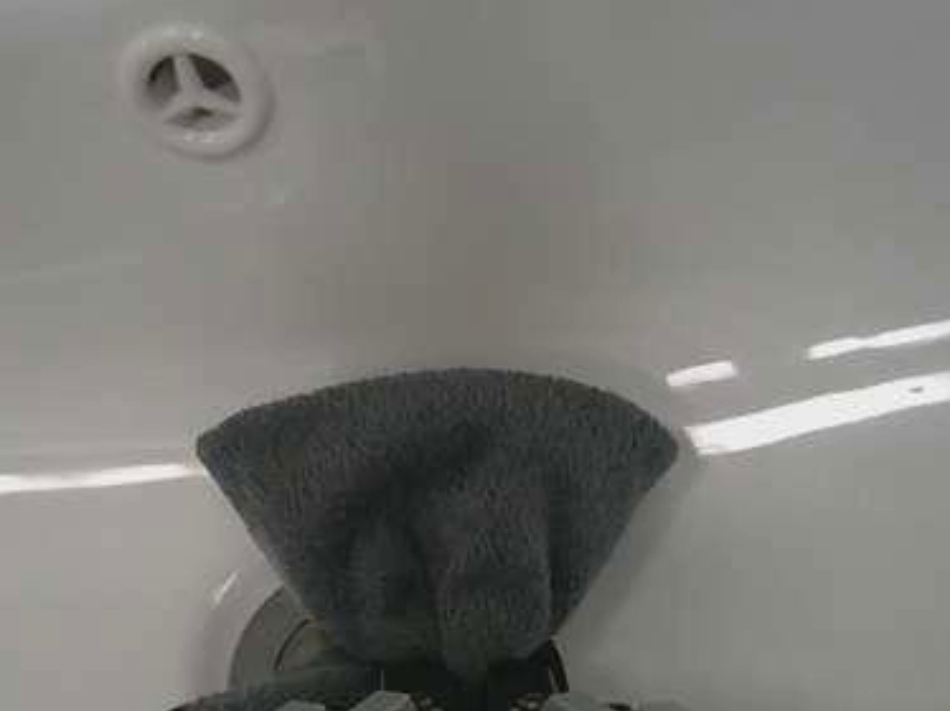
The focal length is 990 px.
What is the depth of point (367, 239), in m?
0.216
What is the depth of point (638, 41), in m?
0.184
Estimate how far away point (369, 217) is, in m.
0.213
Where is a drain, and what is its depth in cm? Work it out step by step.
Location: (199, 90)
Opposite edges: (163, 30), (236, 149)
Size in the image = √((236 - 163)² + (149 - 30)²) = 140 px
Real size ≈ 2.6 cm
Distance = focal length · real size / size in the image = 990 · 2.6 / 140 = 18.4 cm
